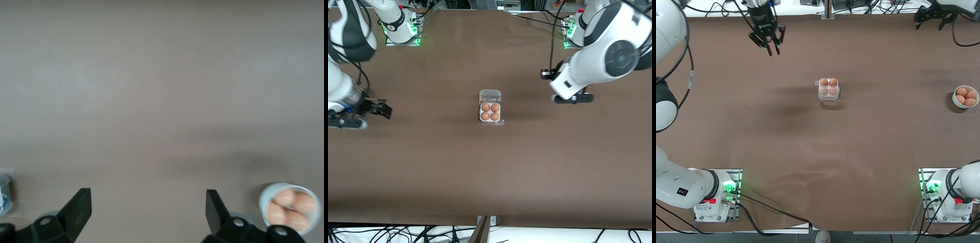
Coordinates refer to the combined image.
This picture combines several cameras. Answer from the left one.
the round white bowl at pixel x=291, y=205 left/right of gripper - Right
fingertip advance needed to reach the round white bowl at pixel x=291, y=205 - 10 inches
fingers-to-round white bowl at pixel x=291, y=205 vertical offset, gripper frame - 6 inches down
